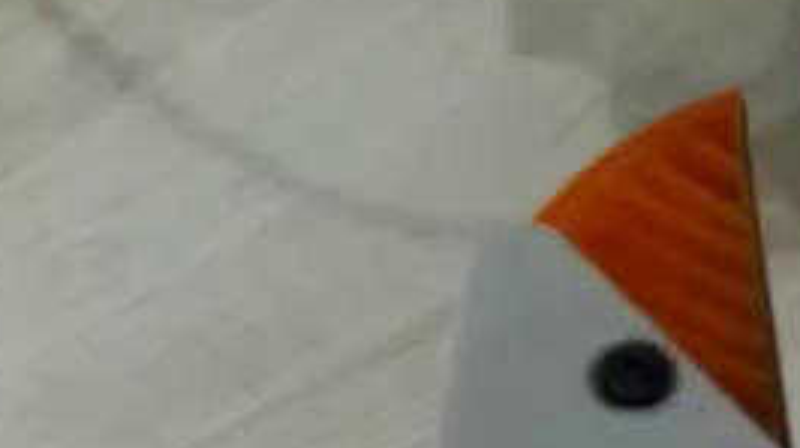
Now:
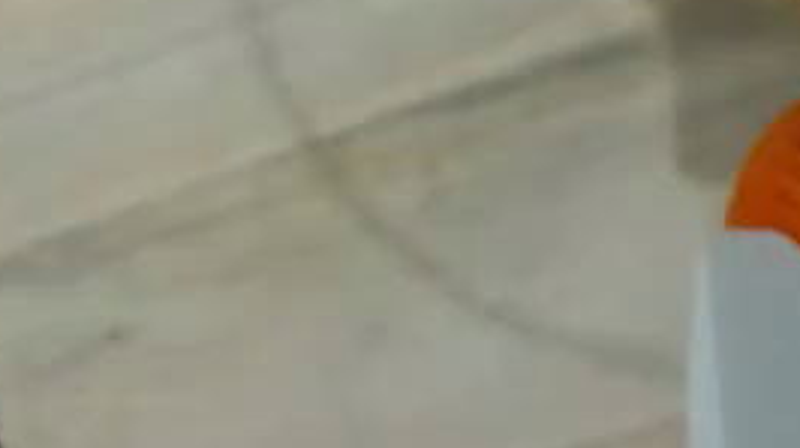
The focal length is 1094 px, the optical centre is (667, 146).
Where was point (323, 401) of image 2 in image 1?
[75, 325]
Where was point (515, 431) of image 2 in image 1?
[343, 299]
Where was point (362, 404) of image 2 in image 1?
[127, 316]
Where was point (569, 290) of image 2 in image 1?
[334, 97]
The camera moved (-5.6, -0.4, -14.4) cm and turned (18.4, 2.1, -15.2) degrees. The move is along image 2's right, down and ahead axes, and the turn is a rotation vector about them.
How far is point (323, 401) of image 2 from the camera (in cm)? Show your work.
In image 1: (75, 325)
Lens distortion: small
Without the rotation = (75, 325) rotated by (-18.4, -2.1, 15.2) degrees = (-112, 528)
Disparity in x = -112 - 323 = -435 px
Pixels from centre = -112 - 667 = -779 px
Depth = (focal length × move right - pixels from centre × move ahead) / disparity = (1094 × (-5.6) - (-779) × (-14.4)) / (-435) = (-6126.4 - 11217.6) / (-435) = -17344 / (-435) = 39.9 cm
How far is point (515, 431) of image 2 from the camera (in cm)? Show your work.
In image 1: (343, 299)
Lens distortion: small
Without the rotation = (343, 299) rotated by (-18.4, -2.1, 15.2) degrees = (186, 577)
Disparity in x = 186 - 515 = -329 px
Pixels from centre = 186 - 667 = -481 px
Depth = (focal length × move right - pixels from centre × move ahead) / disparity = (1094 × (-5.6) - (-481) × (-14.4)) / (-329) = (-6126.4 - 6926.4) / (-329) = -13052.8 / (-329) = 39.7 cm
